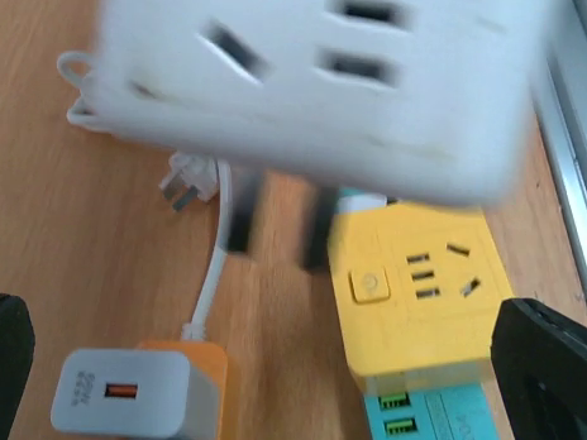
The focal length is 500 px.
<question>For a person standing where the camera is and facing the same way, which hand, left or right, is farther from the plug at (181, 190)?</question>
<answer>right</answer>
<question>A caption banner slides in from one edge of the photo. From which edge, top or bottom, must it come to cover the plug at (181, 190) before the yellow power strip at (421, 288)?</question>
<answer>top</answer>
<question>Suppose a bug flipped the camera feed horizontally. Would the plug at (181, 190) then show up to the left or right of the yellow power strip at (421, 288)?</question>
<answer>right</answer>
<question>If the photo were read like a map with north at the top, which of the plug at (181, 190) or the yellow power strip at (421, 288) would be further south?</question>
<answer>the yellow power strip</answer>
<question>In a photo editor, should I drag the yellow power strip at (421, 288) left or right to bring it horizontally closer to the white charger at (124, 397)?</question>
<answer>left</answer>
<question>A rope from the camera is just long enough to reach the white charger at (124, 397). Would it reach the plug at (181, 190) too?</question>
<answer>no</answer>
